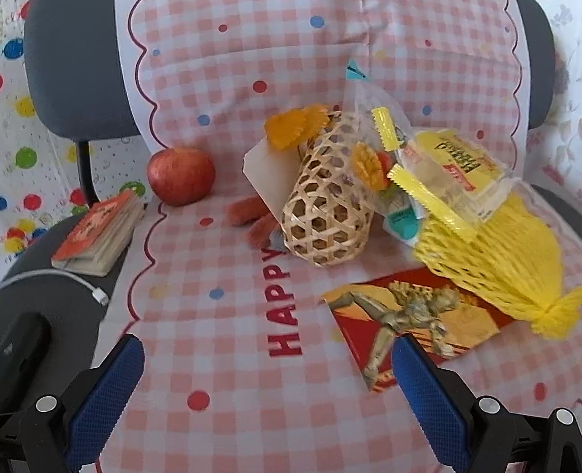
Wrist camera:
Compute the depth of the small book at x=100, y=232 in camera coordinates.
approximately 265 millimeters
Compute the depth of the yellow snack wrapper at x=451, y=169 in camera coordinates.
approximately 232 millimeters
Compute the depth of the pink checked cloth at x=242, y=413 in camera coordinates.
approximately 170 millimeters
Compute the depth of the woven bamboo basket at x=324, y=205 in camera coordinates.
approximately 212 millimeters
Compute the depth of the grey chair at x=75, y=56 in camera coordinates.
approximately 264 millimeters
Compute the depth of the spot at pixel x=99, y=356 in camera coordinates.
approximately 194 millimeters
